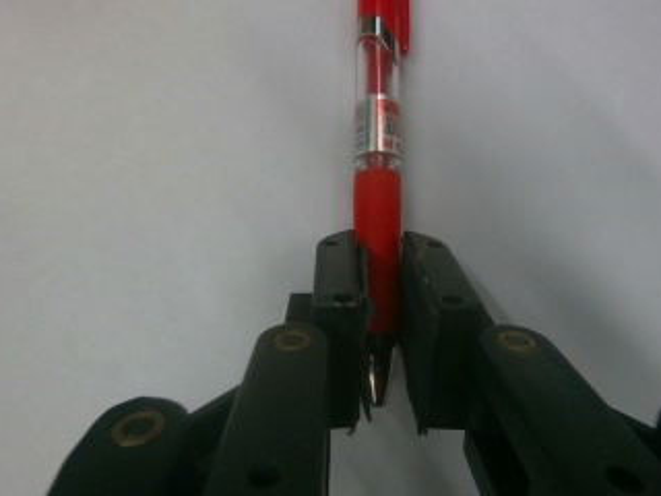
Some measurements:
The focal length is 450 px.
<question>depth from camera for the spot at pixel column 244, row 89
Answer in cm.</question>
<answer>12.3 cm.</answer>
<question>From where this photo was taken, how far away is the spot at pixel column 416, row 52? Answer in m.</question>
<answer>0.125 m.</answer>
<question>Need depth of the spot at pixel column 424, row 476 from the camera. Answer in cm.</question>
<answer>10.5 cm.</answer>
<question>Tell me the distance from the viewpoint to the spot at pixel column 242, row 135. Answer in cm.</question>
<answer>12.1 cm.</answer>
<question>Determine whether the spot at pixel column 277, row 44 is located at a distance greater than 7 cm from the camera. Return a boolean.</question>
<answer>True</answer>
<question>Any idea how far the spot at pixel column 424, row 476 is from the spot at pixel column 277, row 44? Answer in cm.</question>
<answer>11.9 cm.</answer>
